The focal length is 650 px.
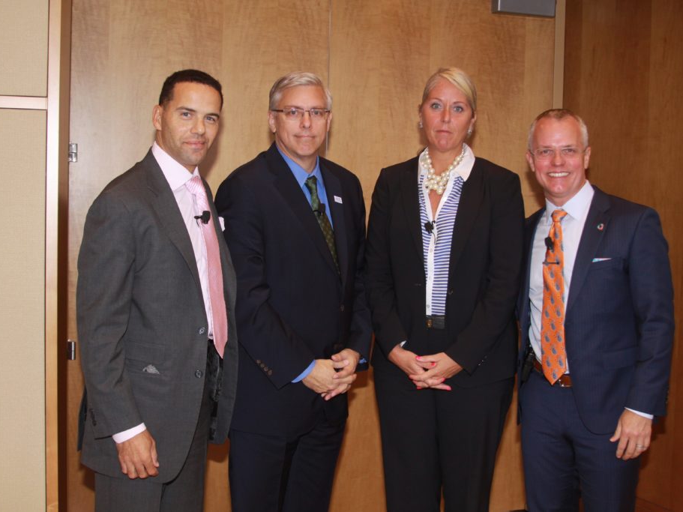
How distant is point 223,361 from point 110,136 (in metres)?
1.65

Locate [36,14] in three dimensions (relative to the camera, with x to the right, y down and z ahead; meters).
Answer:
(-1.20, -0.95, 2.59)

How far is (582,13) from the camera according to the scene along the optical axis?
154 inches

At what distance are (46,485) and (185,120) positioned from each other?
1.60m

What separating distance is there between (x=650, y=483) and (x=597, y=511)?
4.53 ft

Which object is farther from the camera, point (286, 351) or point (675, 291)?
point (675, 291)

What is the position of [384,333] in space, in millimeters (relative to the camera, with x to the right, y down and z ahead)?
(175, 318, 2664)

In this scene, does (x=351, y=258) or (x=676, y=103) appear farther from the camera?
(x=676, y=103)

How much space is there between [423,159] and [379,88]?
1135mm

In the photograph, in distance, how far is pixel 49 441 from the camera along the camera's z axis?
265cm

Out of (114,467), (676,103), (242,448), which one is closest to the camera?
(114,467)

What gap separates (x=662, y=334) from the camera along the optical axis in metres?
2.28

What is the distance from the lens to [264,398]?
2.47 m

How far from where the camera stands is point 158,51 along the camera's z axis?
345cm

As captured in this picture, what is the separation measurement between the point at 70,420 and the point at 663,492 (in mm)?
3186

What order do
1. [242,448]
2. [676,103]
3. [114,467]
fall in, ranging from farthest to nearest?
1. [676,103]
2. [242,448]
3. [114,467]

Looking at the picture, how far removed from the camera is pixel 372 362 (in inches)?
111

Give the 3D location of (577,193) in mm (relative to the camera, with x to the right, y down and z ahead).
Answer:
(927, -247, 2549)

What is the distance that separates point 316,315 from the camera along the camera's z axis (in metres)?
2.52

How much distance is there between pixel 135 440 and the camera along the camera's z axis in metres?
2.05

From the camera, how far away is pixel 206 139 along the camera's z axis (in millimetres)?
2316

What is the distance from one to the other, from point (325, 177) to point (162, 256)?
853 millimetres

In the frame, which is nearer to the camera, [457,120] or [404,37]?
[457,120]
